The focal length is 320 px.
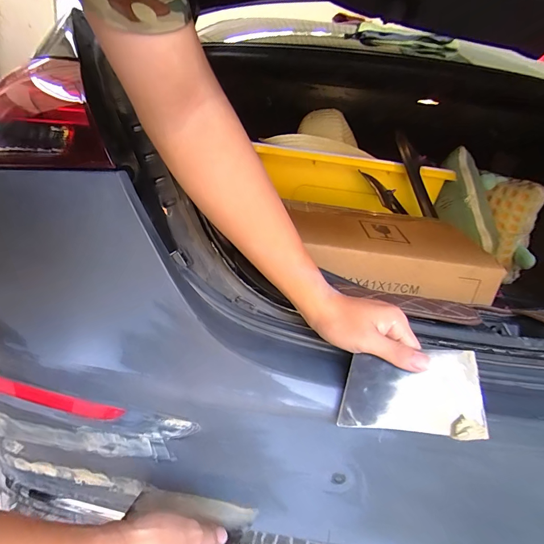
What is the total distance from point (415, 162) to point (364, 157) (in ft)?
0.42

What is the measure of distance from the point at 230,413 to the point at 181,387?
5.8 cm

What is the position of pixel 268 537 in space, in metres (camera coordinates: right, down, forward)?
(-0.005, 0.317, 0.380)

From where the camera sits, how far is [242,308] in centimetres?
39.8

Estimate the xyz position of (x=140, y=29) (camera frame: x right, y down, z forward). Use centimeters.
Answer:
(-9.5, -17.5, 22.9)

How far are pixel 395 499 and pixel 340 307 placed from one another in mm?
214

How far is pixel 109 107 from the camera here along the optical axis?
15.25 inches

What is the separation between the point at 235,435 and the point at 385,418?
0.490ft

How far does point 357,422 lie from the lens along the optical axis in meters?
0.30

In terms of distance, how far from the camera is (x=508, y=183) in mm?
960

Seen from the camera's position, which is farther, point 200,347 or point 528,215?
point 528,215

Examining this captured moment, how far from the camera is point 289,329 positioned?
39.5cm

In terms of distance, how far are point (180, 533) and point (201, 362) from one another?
0.14 m

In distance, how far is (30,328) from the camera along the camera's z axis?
13.68 inches

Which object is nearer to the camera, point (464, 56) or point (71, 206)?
point (71, 206)

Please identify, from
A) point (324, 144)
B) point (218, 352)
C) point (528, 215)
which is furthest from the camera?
point (528, 215)

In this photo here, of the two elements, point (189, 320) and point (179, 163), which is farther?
point (189, 320)

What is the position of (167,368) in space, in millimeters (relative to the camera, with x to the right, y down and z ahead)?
(-109, 102, 334)

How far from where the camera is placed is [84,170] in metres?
0.35

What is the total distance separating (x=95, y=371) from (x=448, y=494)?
0.40 metres

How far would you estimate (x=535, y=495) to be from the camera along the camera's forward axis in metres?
0.35

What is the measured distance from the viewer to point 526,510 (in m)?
0.35

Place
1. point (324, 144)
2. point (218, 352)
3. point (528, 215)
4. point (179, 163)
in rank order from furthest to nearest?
1. point (528, 215)
2. point (324, 144)
3. point (218, 352)
4. point (179, 163)
